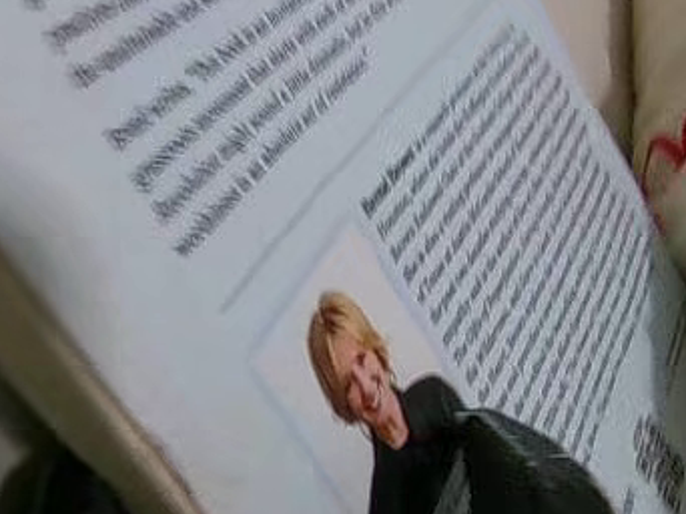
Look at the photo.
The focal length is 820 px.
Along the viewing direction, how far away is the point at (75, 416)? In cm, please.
7.2 centimetres.

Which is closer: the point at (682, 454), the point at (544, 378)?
The point at (544, 378).

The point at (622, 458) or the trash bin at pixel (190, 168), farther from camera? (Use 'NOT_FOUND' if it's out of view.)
NOT_FOUND

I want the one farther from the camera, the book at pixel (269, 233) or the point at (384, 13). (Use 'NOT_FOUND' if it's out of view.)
The point at (384, 13).

